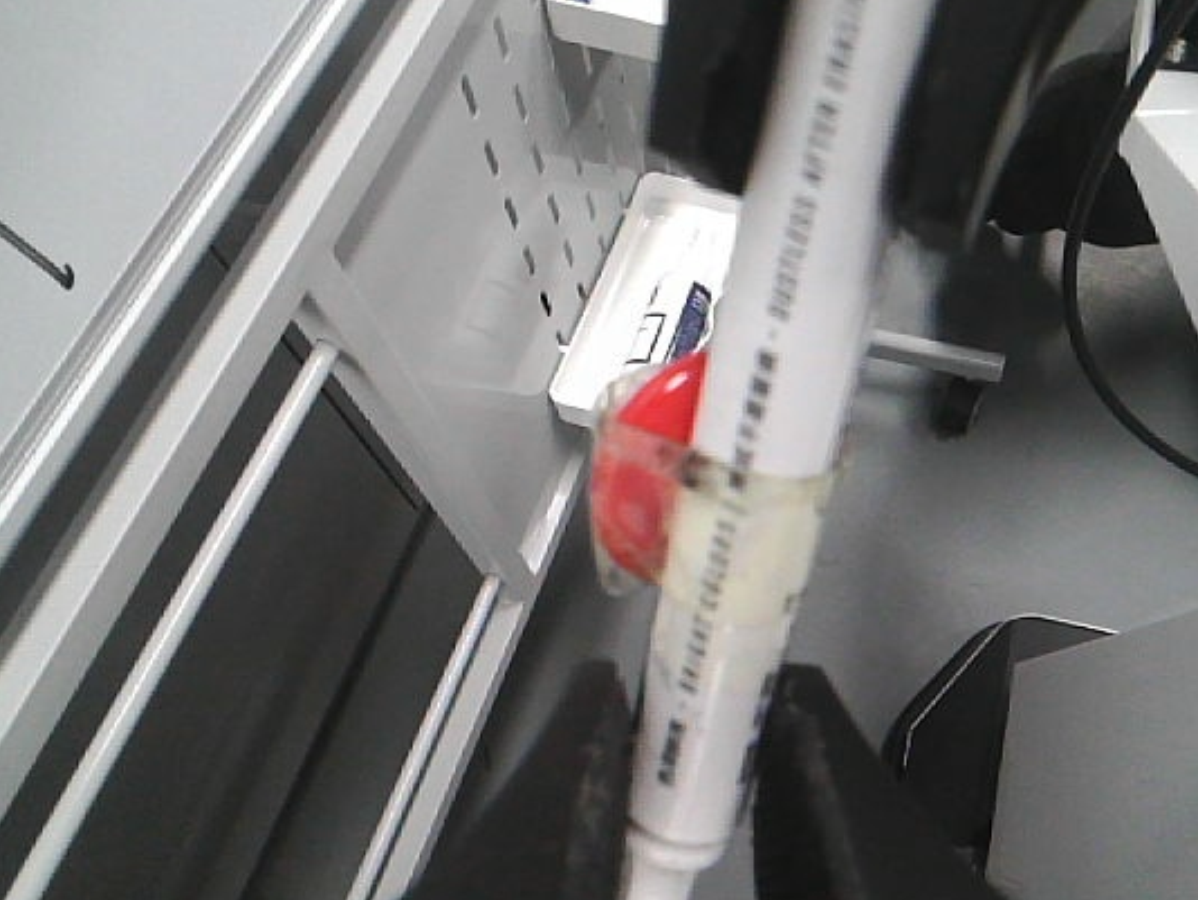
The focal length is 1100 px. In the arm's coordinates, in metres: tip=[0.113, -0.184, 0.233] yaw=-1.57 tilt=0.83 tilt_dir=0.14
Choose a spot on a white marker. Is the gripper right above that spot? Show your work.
White marker: pixel (768, 436)
Going straight down, the gripper lands at: (697, 747)
Error right in the picture: about 0.010 m
Error up in the picture: about 0.017 m
Picture right, in the arm's axes = (cos(yaw), sin(yaw)) = (cos(-1.57), sin(-1.57)) = (0.001, -1.000)
Picture up, in the arm's axes = (-sin(yaw), cos(yaw)) = (1.000, 0.001)
Move = error right * picture right + error up * picture up = 0.010 * (0.001, -1.000) + 0.017 * (1.000, 0.001) = (0.017, -0.010) m
Goal = tip + move = (0.113, -0.184) + (0.017, -0.010) = (0.130, -0.194) m
Length of the move = sqrt(0.017^2 + (-0.010)^2) = 0.01972 m
Lined up (within 0.02 m)? 0.01972 < 0.02, so yes
